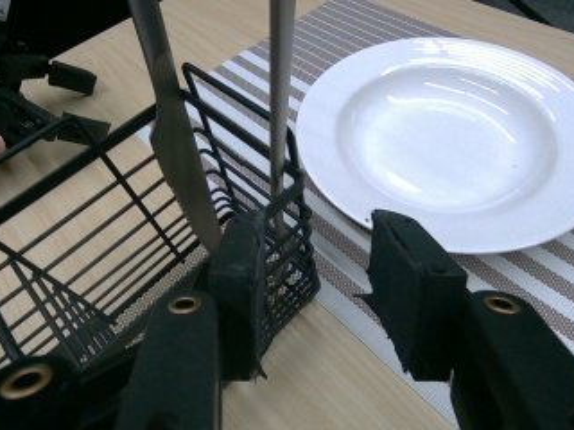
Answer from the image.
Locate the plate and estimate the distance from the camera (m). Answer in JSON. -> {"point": [460, 135], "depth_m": 0.304}
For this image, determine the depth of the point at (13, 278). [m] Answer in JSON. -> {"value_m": 0.281}
